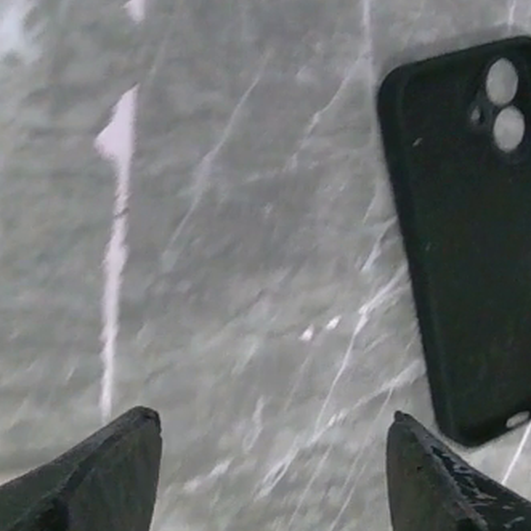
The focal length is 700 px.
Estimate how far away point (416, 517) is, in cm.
10.7
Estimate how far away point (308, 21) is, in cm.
22.3
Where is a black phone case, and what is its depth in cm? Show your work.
Position in the image: (483, 204)
Opposite edges: (457, 52), (527, 419)
Apparent span = √((527 − 457)² + (419 − 52)²) = 374 px
Physical span ≈ 15.3 cm
Distance from the camera = focal length × physical span ÷ apparent span = 700 × 15.3 ÷ 374 = 28.6 cm
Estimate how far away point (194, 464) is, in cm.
23.7
